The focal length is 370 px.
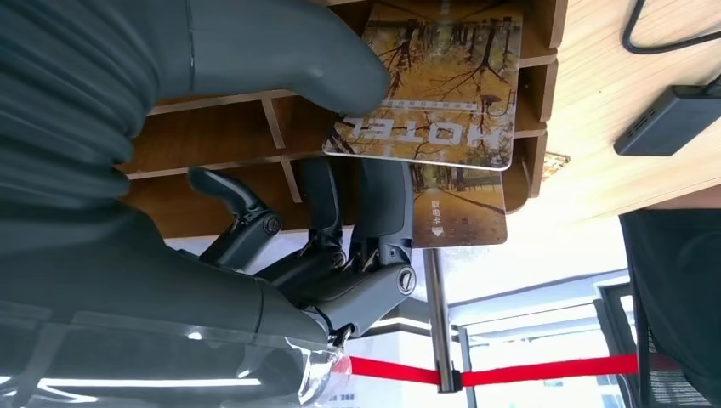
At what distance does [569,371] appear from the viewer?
923mm
